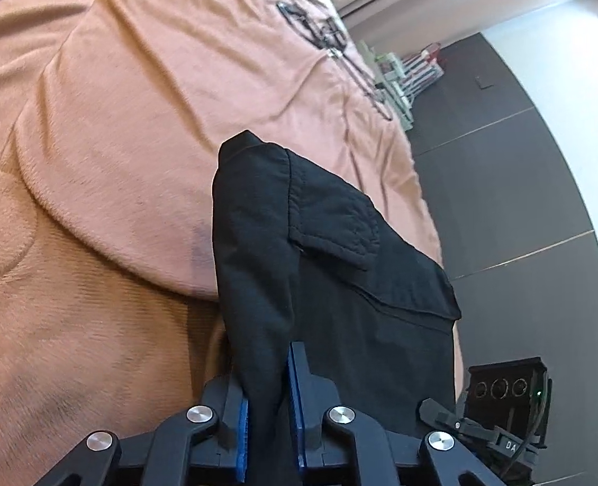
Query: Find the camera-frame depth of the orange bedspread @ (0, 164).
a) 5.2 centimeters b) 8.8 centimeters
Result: b
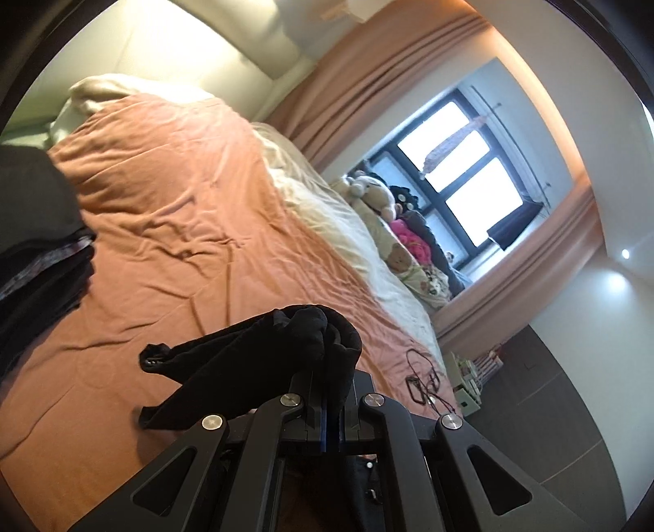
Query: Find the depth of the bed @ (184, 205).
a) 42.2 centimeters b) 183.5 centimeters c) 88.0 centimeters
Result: a
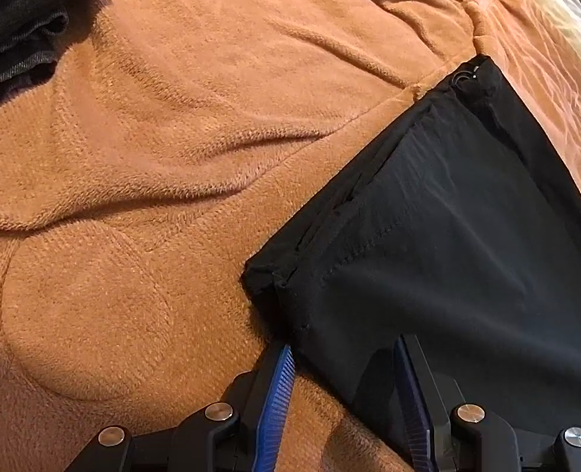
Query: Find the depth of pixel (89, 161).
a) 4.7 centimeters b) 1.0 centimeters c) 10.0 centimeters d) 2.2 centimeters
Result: c
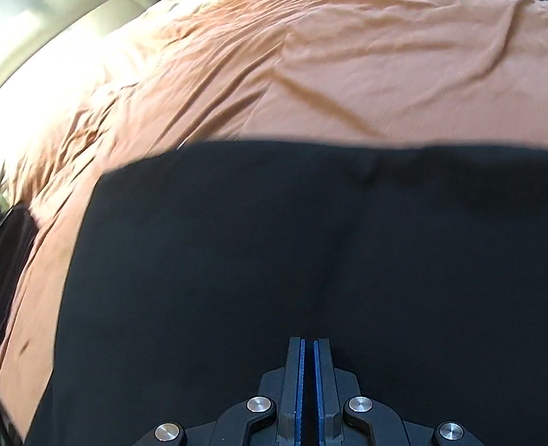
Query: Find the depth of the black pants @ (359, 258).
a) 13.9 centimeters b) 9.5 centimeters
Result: a
